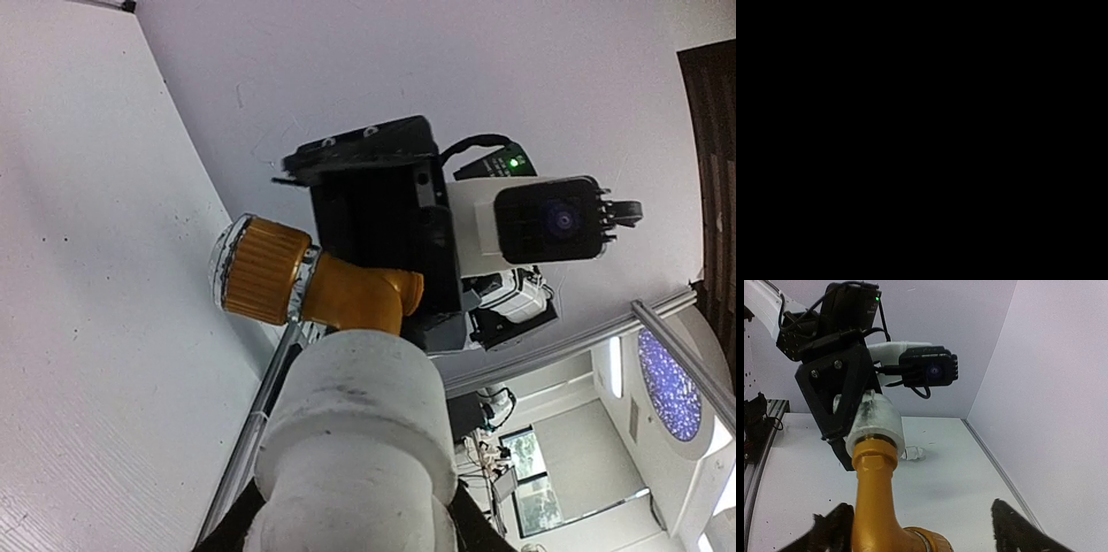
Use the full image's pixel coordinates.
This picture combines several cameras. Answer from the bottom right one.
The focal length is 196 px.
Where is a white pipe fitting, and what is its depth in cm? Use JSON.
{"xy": [875, 425], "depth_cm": 11.2}
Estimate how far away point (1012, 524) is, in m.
0.069
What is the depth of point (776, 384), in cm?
55.6
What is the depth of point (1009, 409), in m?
0.637
